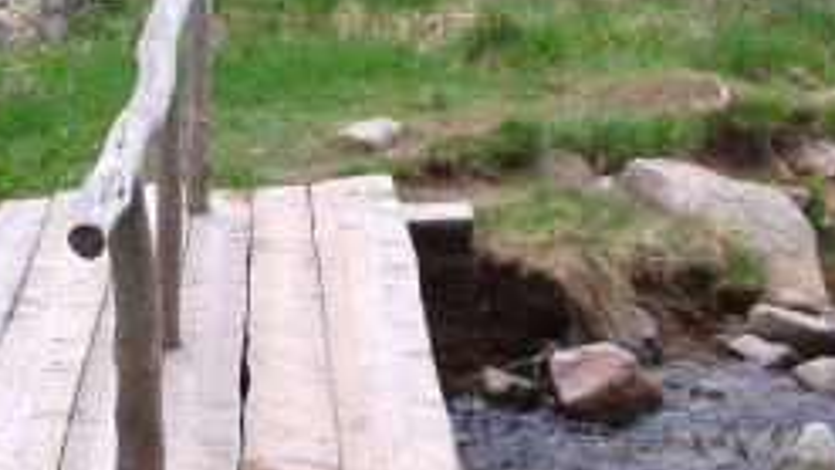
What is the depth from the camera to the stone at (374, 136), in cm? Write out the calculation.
Opposite edges: (337, 134), (403, 134)
Actual span parallel to the image plane ≈ 39.0 cm
Apparent span = 403 - 337 = 66 px
Focal length ≈ 1800 px
Depth = focal length · actual span / apparent span = 1800 · 39.0 / 66 = 1063.6 cm
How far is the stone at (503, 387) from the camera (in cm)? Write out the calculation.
Opposite edges: (473, 380), (540, 397)
Actual span parallel to the image plane ≈ 31.5 cm
Apparent span = √((540 - 473)² + (397 - 380)²) = 69 px
Depth = focal length · actual span / apparent span = 1800 · 31.5 / 69 = 821.7 cm
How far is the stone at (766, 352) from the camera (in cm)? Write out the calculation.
Opposite edges: (723, 339), (797, 364)
Actual span parallel to the image plane ≈ 37.8 cm
Apparent span = √((797 - 723)² + (364 - 339)²) = 78 px
Depth = focal length · actual span / apparent span = 1800 · 37.8 / 78 = 872.3 cm
